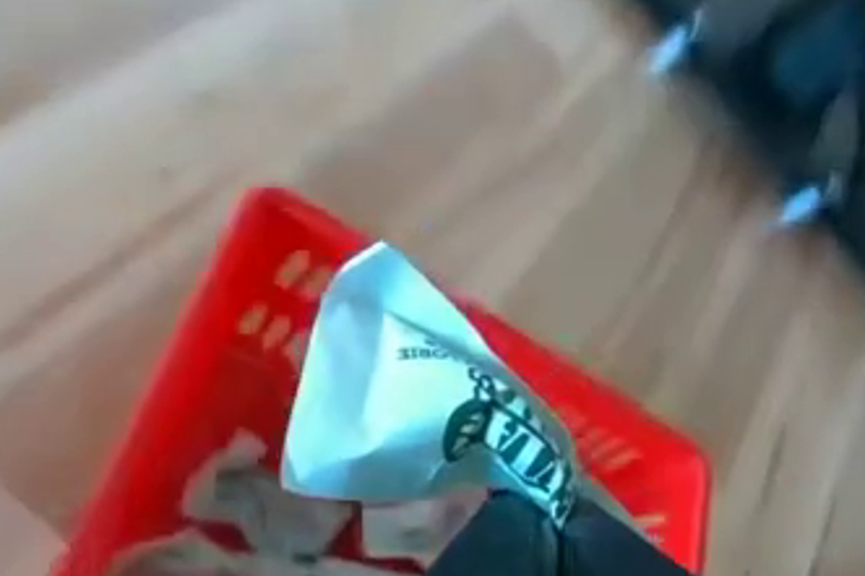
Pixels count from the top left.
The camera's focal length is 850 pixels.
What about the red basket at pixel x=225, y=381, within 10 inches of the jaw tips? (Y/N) Y
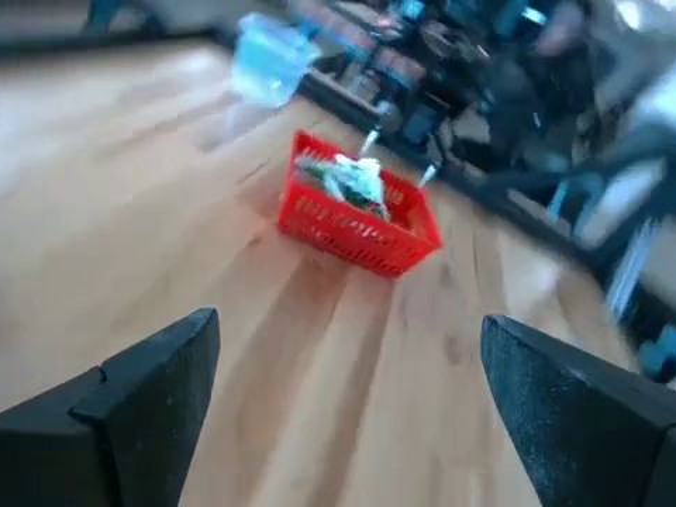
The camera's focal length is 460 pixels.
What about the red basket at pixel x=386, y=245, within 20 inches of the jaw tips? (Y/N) Y
